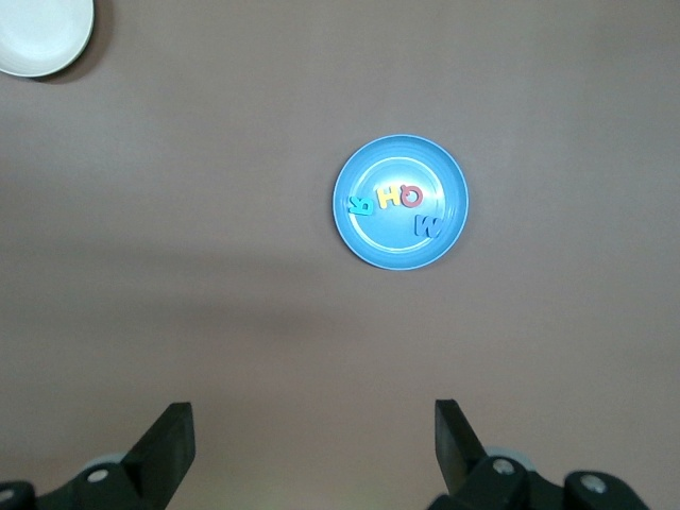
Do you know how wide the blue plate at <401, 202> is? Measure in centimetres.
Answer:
19.7
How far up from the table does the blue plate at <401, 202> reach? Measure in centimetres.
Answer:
1.7
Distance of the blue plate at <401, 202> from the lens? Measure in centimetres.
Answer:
61.7
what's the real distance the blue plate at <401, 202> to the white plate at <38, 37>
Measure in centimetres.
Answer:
58.6
